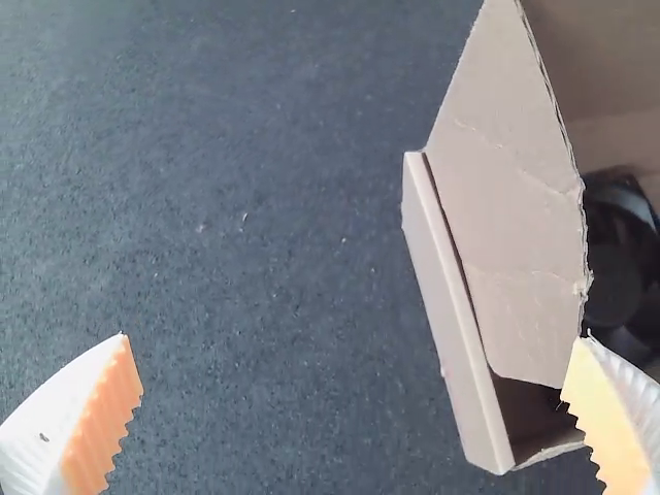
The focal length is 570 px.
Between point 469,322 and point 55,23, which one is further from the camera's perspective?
point 55,23

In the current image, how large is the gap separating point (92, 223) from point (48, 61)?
0.162 metres

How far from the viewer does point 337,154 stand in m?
0.315

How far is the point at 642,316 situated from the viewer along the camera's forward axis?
238 mm

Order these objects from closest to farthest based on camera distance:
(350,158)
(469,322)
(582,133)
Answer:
(469,322) < (582,133) < (350,158)

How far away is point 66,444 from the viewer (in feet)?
0.283

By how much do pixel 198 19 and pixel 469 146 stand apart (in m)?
0.274

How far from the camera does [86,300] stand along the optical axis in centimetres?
29.6

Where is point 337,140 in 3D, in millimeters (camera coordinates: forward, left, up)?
(317, 10, 66)

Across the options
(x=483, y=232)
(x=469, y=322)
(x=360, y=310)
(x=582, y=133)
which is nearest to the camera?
(x=483, y=232)

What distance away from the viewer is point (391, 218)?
11.89 inches

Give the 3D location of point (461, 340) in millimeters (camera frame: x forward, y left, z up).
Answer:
(201, -38, -30)

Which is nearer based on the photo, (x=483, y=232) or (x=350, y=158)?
(x=483, y=232)

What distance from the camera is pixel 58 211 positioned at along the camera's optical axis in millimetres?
315

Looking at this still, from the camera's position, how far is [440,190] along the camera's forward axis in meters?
0.207

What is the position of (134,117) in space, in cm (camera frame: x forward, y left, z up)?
(33.2, 14.2, 9.1)

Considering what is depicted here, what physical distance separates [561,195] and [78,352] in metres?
0.274

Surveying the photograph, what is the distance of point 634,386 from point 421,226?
0.134 m

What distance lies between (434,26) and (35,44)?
0.318 metres

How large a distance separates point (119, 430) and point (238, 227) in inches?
7.88

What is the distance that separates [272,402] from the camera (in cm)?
27.6

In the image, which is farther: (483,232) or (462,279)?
(462,279)

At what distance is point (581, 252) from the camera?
0.113 m
